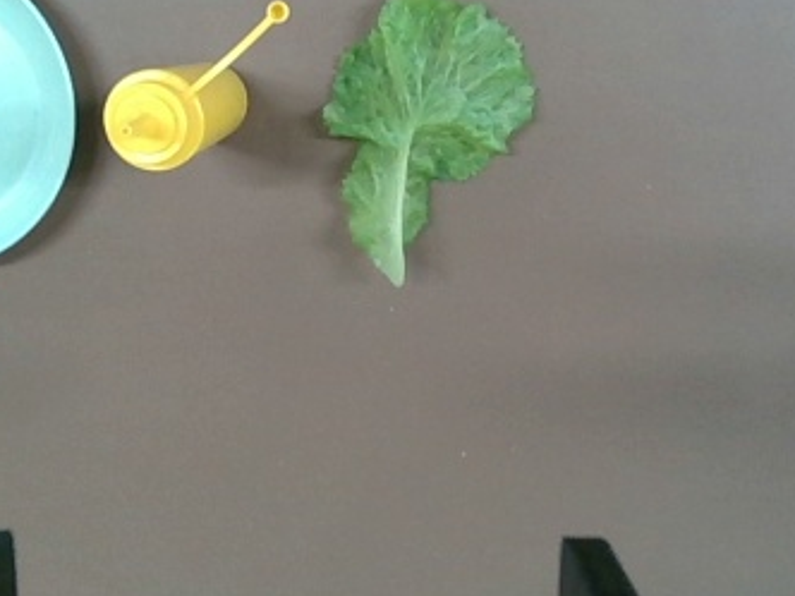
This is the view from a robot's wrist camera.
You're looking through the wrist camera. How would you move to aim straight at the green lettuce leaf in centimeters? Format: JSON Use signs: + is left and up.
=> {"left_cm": -6.0, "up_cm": 9.1}
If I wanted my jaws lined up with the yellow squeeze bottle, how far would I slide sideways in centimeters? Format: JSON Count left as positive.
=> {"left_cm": 7.2}
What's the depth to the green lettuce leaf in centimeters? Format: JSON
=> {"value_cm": 54.7}
